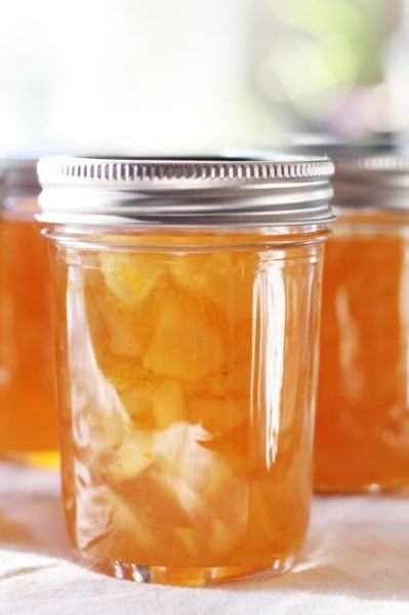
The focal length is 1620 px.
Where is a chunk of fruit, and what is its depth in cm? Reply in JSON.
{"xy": [183, 340], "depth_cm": 39.9}
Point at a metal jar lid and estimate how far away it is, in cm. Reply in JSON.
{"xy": [186, 191], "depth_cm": 39.1}
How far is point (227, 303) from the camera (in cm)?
40.0
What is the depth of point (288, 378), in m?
0.417
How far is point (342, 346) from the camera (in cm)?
47.7
